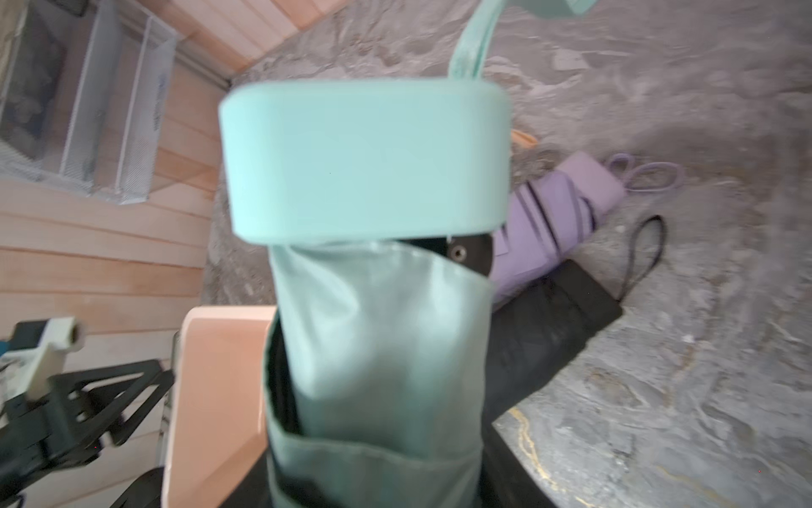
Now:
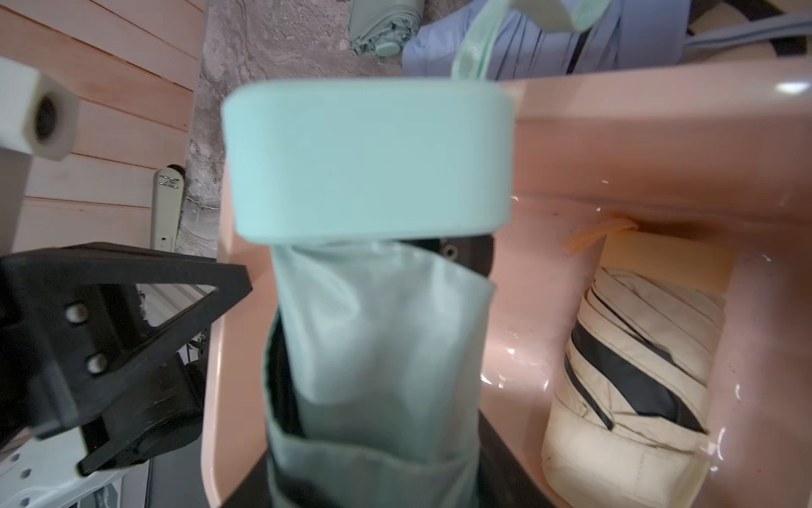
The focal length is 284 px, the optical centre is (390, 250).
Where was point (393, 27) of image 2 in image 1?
hidden
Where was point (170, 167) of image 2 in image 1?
hidden
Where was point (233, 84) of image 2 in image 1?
[225, 267]
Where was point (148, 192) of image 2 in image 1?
[169, 348]
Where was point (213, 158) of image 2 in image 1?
hidden
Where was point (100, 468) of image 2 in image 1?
out of view
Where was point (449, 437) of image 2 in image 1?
moved
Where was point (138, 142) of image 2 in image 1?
[165, 313]
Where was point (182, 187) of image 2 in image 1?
hidden
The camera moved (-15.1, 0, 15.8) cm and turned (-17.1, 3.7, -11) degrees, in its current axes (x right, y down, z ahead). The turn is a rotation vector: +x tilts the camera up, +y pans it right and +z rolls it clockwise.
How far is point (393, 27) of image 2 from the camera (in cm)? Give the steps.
In image 1: hidden, so can't triangulate
Depth ≈ 24.3 cm
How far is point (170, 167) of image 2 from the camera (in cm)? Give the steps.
In image 1: hidden, so can't triangulate
Depth ≈ 43.2 cm
